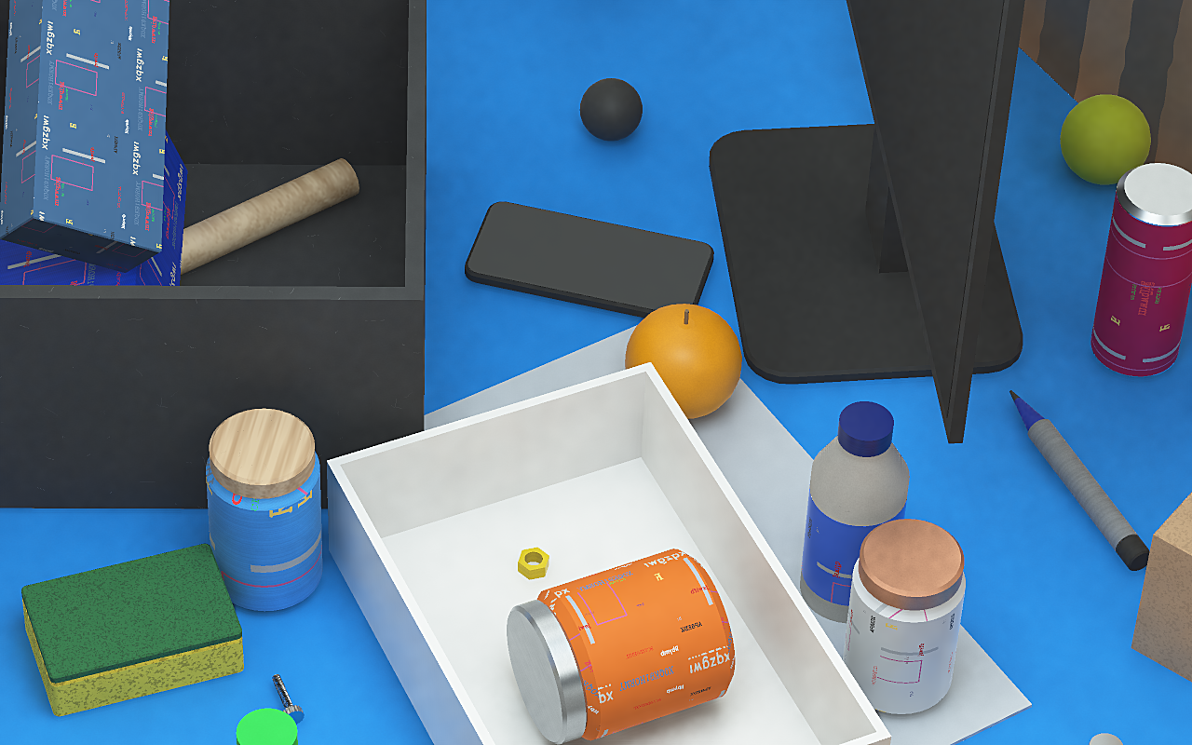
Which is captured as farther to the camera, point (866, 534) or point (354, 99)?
point (354, 99)

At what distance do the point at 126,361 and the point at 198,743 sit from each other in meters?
0.216

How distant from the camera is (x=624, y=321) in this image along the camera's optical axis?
7.939 feet

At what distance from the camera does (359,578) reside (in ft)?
7.320

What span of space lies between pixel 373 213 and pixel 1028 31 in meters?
0.478

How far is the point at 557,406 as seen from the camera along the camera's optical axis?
7.447ft

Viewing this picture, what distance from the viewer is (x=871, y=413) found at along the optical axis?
217.7 centimetres

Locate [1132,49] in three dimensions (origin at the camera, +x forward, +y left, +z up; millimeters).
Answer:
(2548, -343, 206)

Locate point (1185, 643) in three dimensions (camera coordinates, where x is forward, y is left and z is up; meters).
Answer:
(2.217, -0.328, -0.151)

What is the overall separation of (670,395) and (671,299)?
0.526ft

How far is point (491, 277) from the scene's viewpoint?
2428 millimetres

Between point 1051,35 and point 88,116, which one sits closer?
point 88,116

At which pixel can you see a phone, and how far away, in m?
(587, 261), 2.440 m

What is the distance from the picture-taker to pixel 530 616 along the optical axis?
213.9cm

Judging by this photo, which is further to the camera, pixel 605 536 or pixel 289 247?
pixel 289 247

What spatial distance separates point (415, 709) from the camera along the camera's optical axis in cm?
219.7

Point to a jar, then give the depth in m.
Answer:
[905,615], 2.144 m

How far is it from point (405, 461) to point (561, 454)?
0.103 m

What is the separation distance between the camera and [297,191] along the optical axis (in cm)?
244.7
